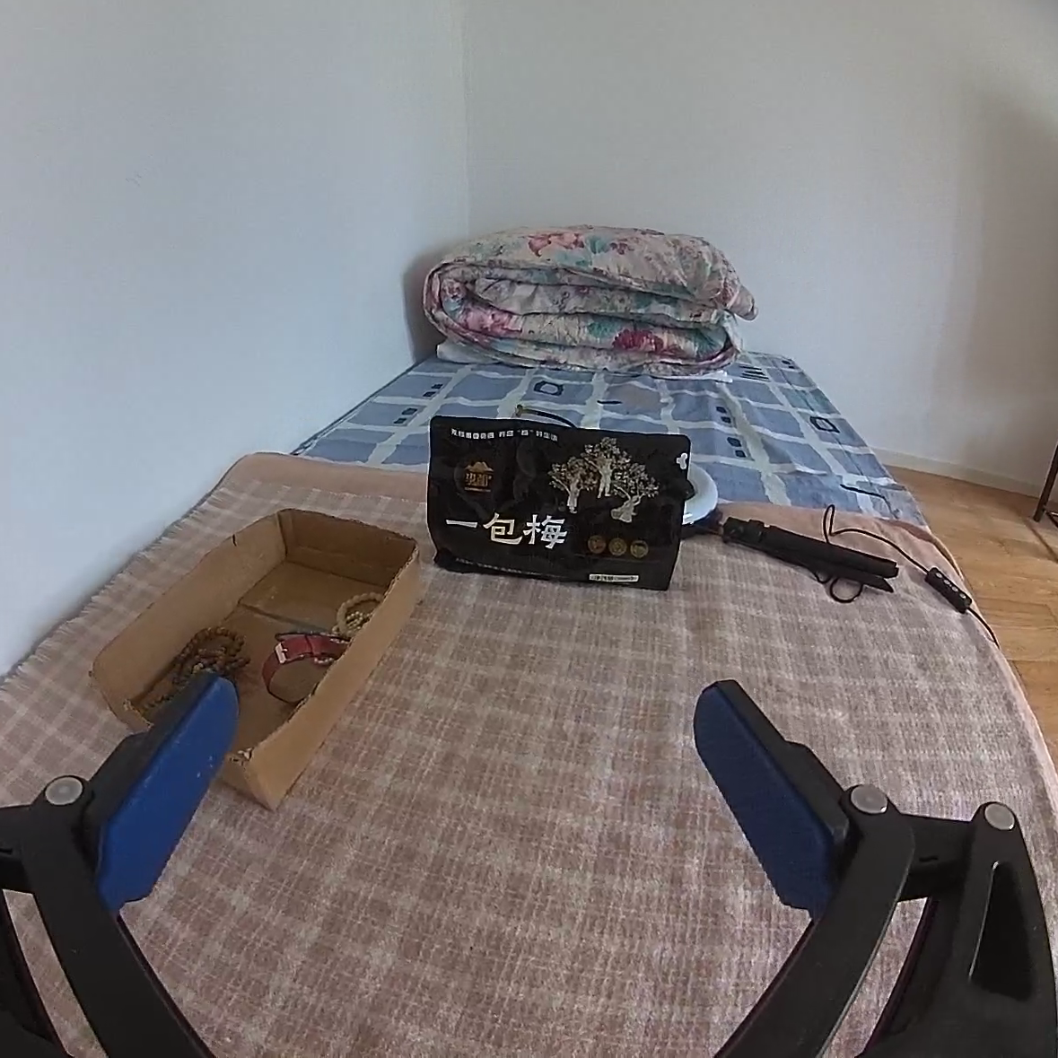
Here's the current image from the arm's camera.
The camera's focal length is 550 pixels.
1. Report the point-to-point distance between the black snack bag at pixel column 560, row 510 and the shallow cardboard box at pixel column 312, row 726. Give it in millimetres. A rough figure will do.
288
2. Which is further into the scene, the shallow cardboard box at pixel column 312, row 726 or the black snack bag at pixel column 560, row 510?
black snack bag
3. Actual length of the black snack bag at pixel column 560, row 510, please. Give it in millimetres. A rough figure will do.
239
